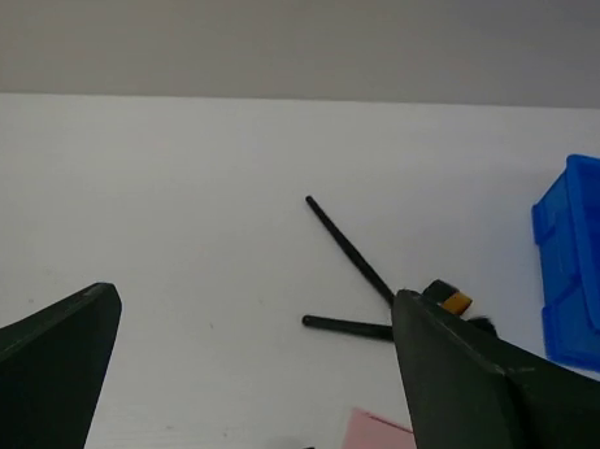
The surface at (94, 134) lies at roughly 22.7 inches from the camera.
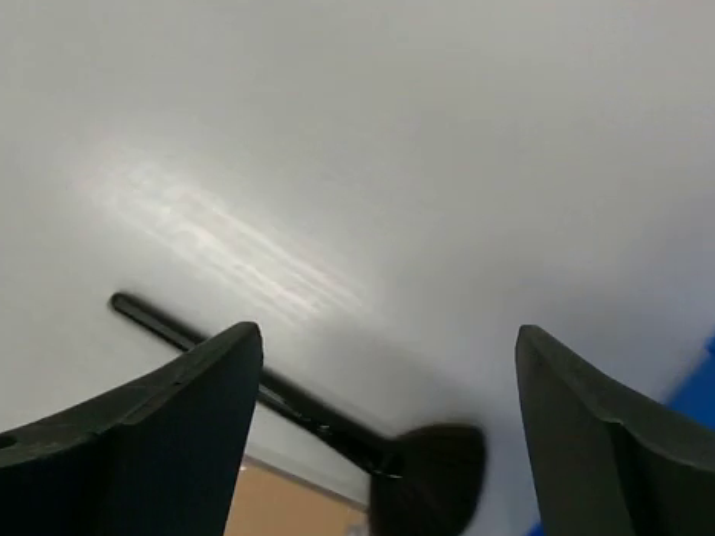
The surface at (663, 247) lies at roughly 10.6 inches from the camera.
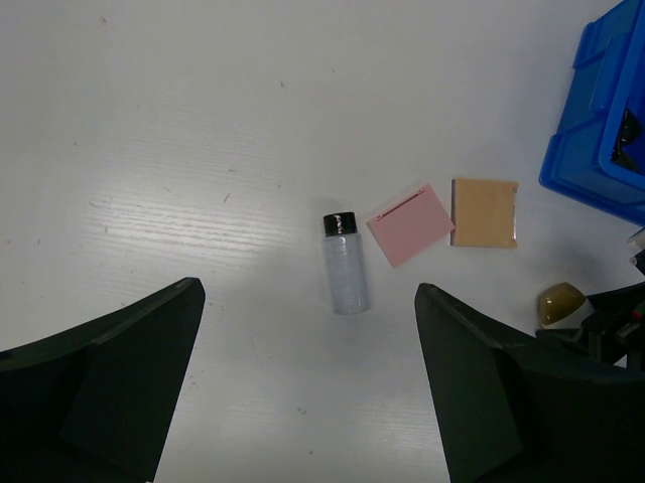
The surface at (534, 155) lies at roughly 16.1 inches from the camera.
